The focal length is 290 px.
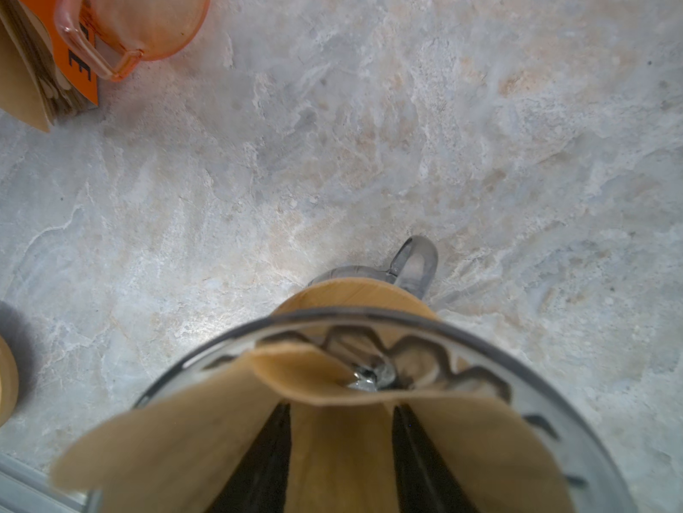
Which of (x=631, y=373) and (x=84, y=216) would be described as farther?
(x=84, y=216)

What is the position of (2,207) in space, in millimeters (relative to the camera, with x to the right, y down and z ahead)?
(-306, -41, 260)

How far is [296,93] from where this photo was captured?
0.740 ft

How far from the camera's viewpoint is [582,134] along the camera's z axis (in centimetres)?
20.3

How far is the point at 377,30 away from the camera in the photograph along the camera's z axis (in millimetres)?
217

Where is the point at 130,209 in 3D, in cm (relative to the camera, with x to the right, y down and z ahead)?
(-17.9, -3.8, 24.5)

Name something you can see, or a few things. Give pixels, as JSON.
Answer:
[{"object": "brown paper coffee filter", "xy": [175, 431]}]

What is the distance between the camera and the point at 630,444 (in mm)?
207

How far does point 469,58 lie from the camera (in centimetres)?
21.0

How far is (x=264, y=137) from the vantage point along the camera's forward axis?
0.754ft

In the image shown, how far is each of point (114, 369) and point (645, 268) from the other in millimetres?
423

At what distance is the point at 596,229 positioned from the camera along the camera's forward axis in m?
0.205

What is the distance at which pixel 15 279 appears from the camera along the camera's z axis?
0.261 meters

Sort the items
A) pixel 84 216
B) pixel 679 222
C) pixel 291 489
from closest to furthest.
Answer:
pixel 291 489, pixel 679 222, pixel 84 216

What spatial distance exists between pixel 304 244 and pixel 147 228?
13.5 cm

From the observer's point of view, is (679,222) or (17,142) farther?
(17,142)

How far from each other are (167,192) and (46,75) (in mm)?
107

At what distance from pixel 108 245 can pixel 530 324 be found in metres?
0.346
